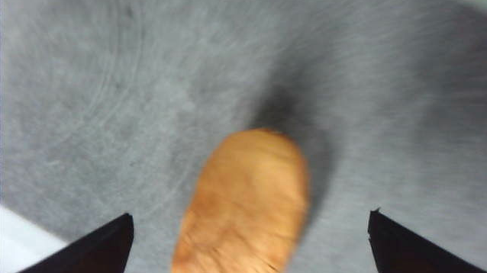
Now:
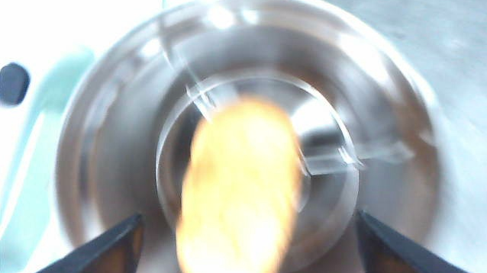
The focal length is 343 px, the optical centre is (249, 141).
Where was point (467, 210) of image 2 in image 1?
out of view
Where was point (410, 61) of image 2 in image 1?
out of view
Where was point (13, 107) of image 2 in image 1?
out of view
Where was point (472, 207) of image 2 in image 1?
out of view
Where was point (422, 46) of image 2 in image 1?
out of view
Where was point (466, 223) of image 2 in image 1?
out of view
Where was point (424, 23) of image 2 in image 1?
out of view
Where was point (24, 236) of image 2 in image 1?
out of view
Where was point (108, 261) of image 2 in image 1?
on the gripper
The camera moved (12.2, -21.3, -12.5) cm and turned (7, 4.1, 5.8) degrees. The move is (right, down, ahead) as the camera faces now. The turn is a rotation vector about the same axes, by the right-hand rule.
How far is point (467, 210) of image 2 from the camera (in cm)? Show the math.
In image 1: out of view, so can't triangulate
Depth ~ 26.5 cm
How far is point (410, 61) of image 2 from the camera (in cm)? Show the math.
In image 1: out of view, so can't triangulate
Depth ~ 26.0 cm
